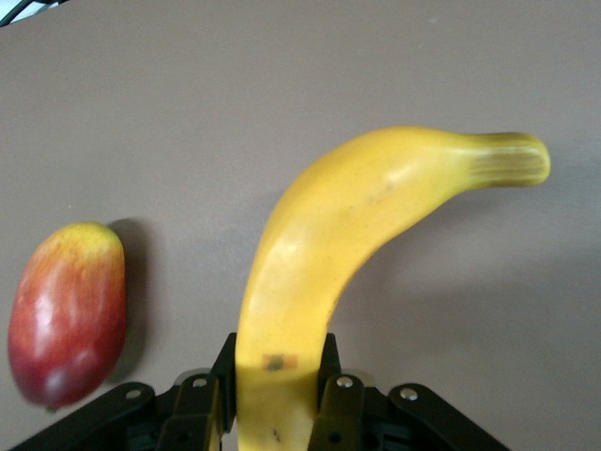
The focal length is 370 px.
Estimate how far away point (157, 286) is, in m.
0.252
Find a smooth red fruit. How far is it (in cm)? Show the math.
Pixel: (69, 317)
Endpoints: (67, 225), (67, 404)
Size in pixels = 404 − 225 = 179 px
Actual size ≈ 11.1 cm
Distance = focal length × actual size ÷ size in pixels = 370 × 11.1 ÷ 179 = 22.9 cm
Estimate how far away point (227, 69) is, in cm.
23.7
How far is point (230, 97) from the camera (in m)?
0.237
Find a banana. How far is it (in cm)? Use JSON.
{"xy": [370, 188], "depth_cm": 12.4}
